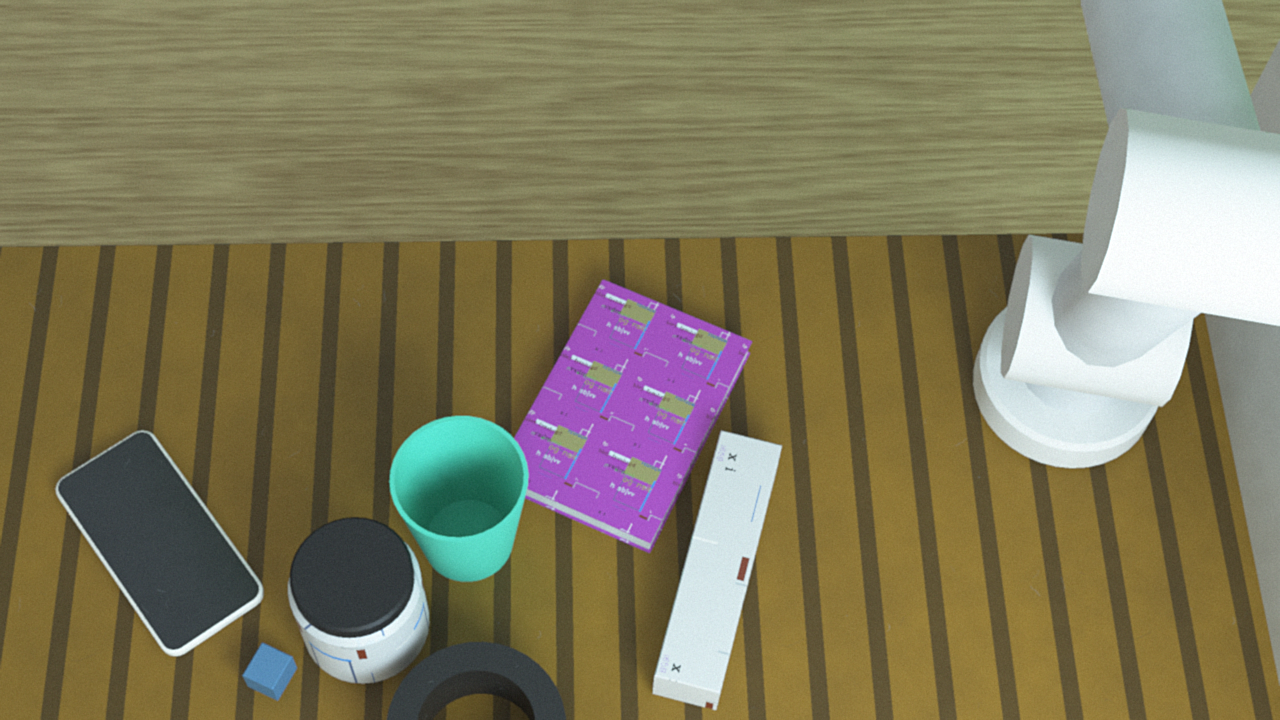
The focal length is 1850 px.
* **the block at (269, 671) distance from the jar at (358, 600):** 10 cm
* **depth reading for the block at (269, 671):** 122 cm
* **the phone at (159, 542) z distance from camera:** 128 cm
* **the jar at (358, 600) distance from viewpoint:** 117 cm
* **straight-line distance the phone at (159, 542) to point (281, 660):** 13 cm
